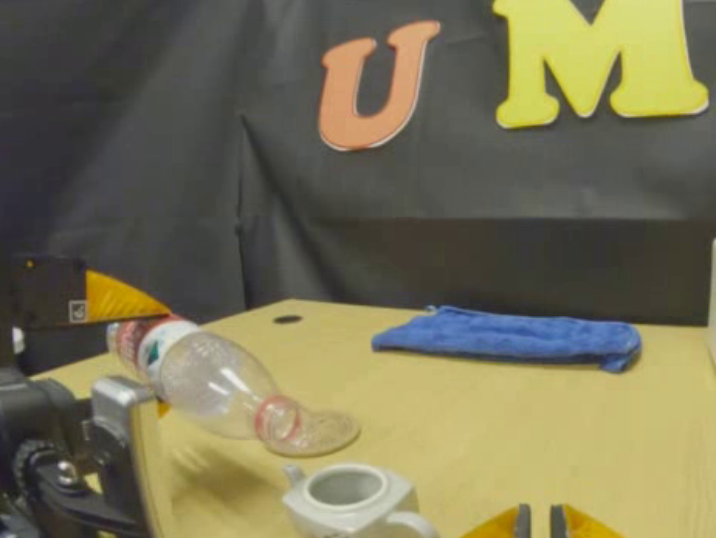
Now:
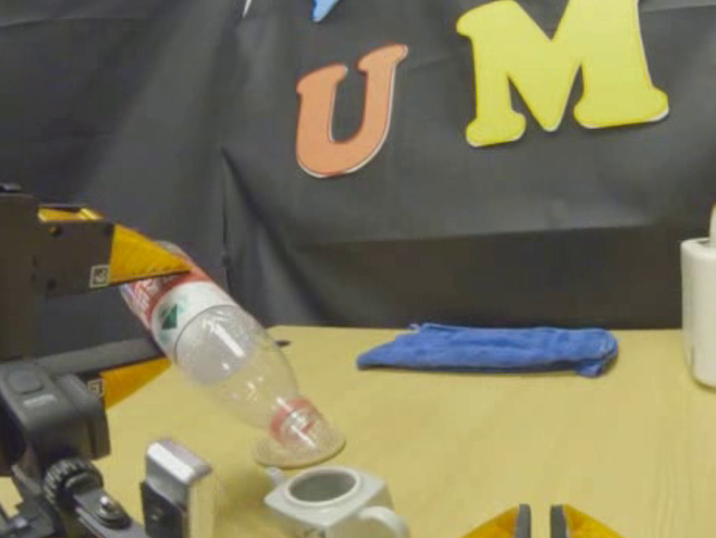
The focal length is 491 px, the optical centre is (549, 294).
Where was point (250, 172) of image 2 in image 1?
[269, 142]
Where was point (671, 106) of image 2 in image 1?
[711, 100]
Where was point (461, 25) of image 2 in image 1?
[497, 5]
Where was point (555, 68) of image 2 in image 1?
[593, 55]
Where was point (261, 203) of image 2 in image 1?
[278, 174]
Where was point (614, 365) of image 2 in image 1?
[638, 361]
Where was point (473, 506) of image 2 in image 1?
[496, 506]
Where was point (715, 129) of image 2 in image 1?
out of view
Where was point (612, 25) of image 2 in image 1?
[655, 15]
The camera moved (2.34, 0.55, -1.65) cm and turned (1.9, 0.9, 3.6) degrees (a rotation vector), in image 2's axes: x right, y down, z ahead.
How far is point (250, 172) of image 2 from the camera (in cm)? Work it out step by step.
In image 1: (269, 142)
Lens distortion: too large to triangulate
Depth by eye ≈ 101.7 cm
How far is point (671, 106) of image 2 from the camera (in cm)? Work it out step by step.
In image 1: (711, 100)
Lens distortion: too large to triangulate
Depth by eye ≈ 64.9 cm
